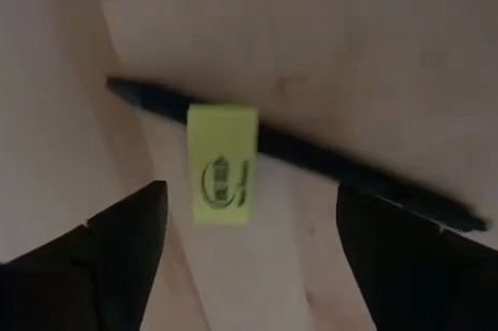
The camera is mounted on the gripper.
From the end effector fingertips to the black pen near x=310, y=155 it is 2.9 centimeters.
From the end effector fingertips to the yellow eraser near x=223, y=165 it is 1.8 centimeters.
